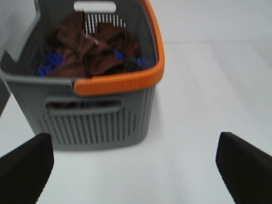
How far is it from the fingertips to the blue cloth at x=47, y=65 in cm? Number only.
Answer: 43.4
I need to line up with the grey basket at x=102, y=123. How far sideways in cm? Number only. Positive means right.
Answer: -5.5
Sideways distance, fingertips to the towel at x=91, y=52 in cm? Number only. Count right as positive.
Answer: -8.7
